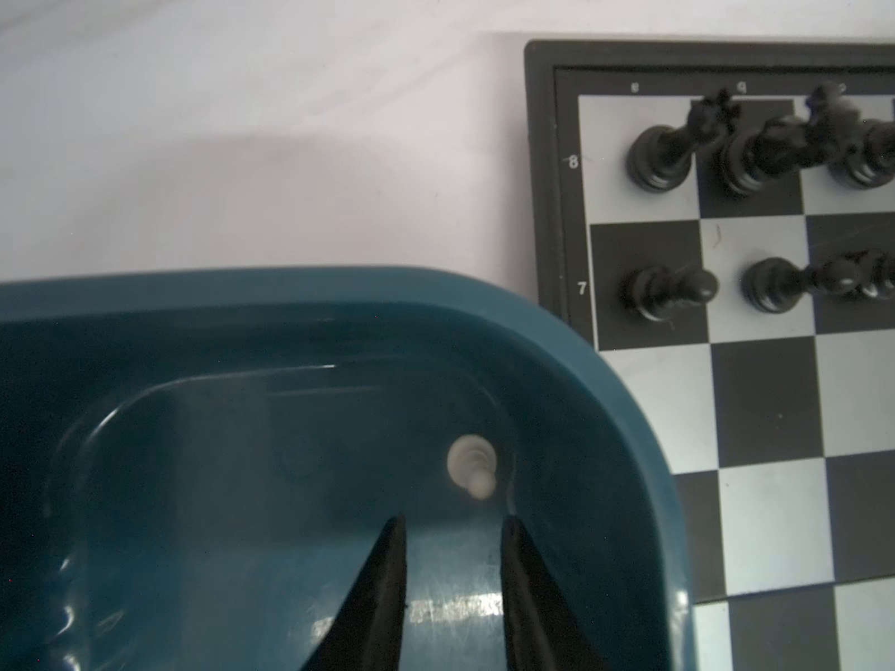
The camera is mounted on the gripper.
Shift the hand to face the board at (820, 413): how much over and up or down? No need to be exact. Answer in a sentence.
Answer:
Adjust 5 inches to the right and 0 inches up.
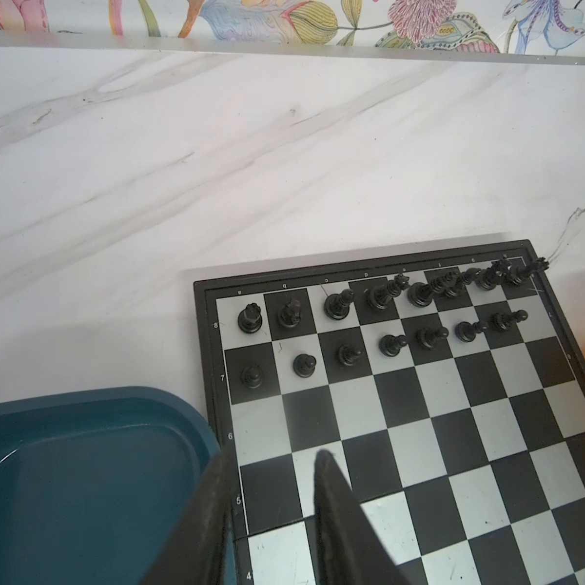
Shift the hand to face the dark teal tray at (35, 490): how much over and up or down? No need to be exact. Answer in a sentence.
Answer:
Adjust 6 inches to the left and 4 inches down.
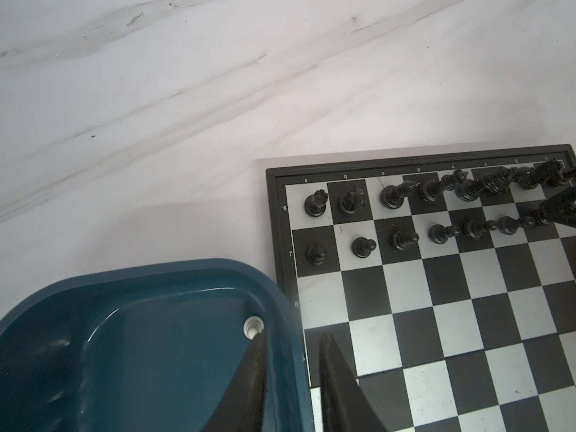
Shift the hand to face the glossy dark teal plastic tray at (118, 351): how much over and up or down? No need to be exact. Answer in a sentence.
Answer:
Adjust 5 inches to the left and 3 inches down.
